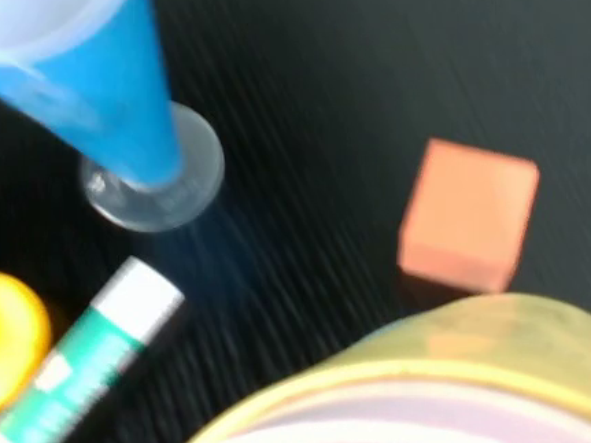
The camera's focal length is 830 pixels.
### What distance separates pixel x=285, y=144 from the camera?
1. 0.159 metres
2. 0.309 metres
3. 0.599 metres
2

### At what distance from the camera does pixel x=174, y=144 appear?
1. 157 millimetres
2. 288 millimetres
2

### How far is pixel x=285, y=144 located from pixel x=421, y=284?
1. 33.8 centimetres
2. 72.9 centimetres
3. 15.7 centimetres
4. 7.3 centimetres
4

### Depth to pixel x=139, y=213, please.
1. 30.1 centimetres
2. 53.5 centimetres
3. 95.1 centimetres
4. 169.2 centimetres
1

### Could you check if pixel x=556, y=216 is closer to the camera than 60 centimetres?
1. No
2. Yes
2

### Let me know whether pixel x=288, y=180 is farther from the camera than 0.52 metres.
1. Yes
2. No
2

